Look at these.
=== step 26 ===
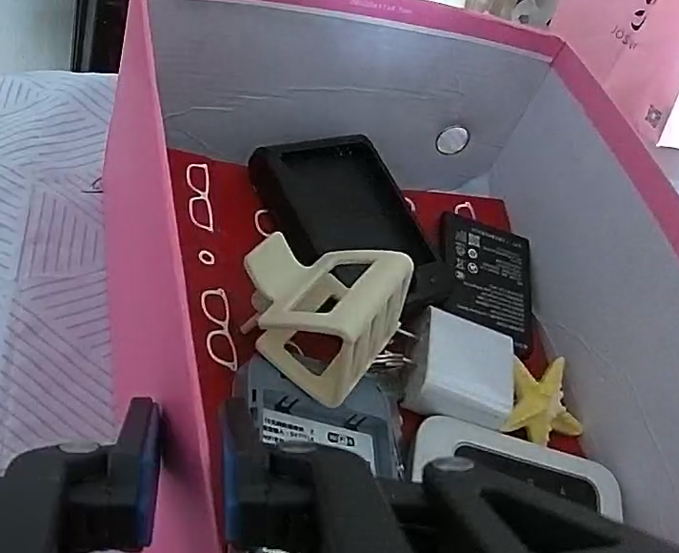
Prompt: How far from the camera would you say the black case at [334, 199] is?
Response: 12.3 in

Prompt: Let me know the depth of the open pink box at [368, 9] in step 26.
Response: 11.3 in

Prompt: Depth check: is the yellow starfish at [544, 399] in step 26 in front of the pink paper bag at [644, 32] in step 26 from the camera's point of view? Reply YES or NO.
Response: YES

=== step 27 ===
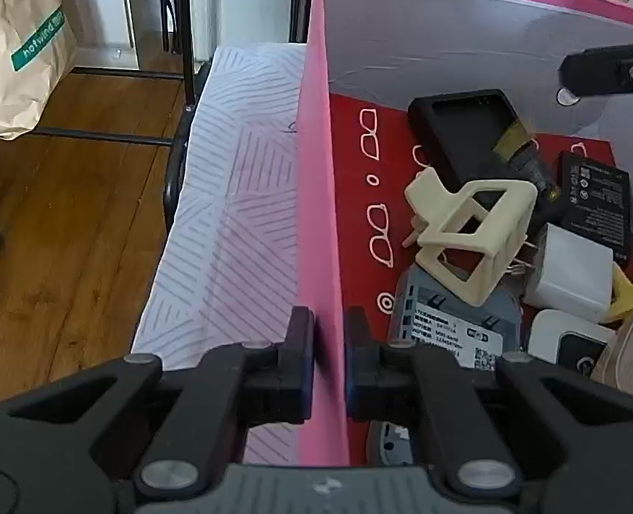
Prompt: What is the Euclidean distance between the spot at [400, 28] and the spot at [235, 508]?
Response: 10.4 in

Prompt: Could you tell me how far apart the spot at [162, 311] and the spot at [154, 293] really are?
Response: 0.4 in

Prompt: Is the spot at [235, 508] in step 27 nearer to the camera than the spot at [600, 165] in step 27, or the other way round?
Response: The spot at [235, 508] in step 27

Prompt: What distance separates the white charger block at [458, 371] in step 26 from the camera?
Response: 11.0 in

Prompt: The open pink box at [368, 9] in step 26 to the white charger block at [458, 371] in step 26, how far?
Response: 6.0 in

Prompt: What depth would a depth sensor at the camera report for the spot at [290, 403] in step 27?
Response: 4.0 in

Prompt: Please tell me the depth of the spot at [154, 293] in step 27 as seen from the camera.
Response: 9.8 in

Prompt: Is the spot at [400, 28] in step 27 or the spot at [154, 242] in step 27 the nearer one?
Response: The spot at [400, 28] in step 27

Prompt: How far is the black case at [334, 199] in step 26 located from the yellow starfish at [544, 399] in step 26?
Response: 4.9 in

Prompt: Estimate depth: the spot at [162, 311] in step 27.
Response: 9.5 in

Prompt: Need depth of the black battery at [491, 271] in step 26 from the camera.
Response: 13.1 in

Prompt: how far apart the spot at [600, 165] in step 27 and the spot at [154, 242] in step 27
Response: 35.8 in

